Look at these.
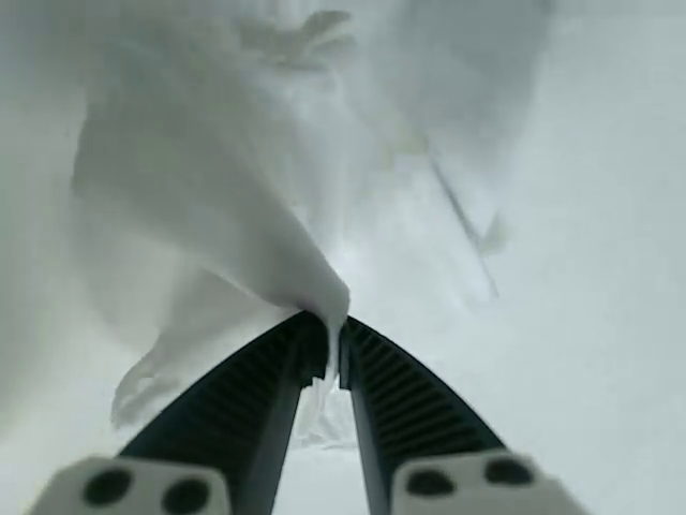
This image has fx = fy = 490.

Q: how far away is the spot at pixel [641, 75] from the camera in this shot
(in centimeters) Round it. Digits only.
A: 17
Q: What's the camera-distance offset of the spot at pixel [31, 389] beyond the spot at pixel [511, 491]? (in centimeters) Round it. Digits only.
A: 13
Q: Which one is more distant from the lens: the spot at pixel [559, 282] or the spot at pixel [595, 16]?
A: spot at pixel [559, 282]
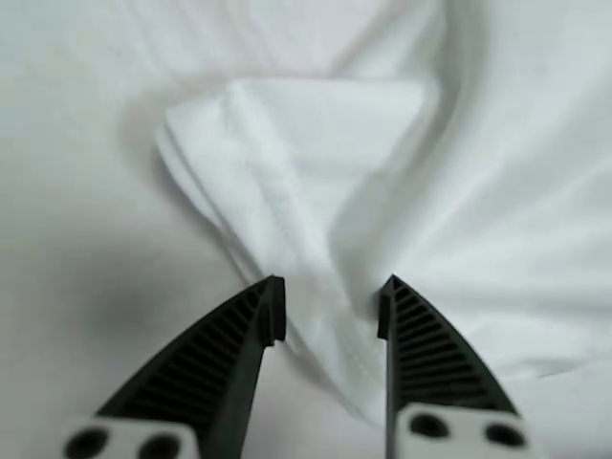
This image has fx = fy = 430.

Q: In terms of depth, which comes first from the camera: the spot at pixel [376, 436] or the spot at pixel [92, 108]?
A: spot at pixel [92, 108]
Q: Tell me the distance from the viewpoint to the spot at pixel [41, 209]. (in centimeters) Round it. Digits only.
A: 12
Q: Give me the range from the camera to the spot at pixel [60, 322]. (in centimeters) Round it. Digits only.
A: 13
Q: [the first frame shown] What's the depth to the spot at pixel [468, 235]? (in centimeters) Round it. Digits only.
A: 19
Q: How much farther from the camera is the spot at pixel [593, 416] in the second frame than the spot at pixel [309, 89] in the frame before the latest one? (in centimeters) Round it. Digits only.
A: 3
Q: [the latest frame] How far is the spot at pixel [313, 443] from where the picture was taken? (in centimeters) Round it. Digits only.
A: 17
